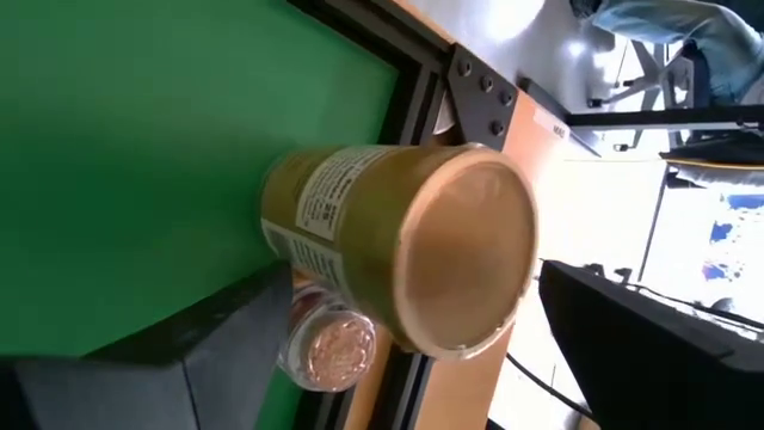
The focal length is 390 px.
In the wrist view, how should the gripper be shifted to sit in line with the tan-lidded spice jar at (x=460, y=257)? Reply in plain English. -> The horizontal and vertical correction to target the tan-lidded spice jar at (x=460, y=257) is 10 millimetres right and 10 millimetres up.
In the wrist view, how should the gripper be shifted to sit in line with the smaller grey-pink-lidded jar at (x=338, y=349)? Reply in plain English. -> The horizontal and vertical correction to target the smaller grey-pink-lidded jar at (x=338, y=349) is 27 millimetres left and 43 millimetres down.
Along the approach vector, what's the offset from the TCP to the smaller grey-pink-lidded jar at (x=338, y=349)? Reply in plain English. -> The remaining forward travel before the fingers are even with the smaller grey-pink-lidded jar at (x=338, y=349) is 22 millimetres.
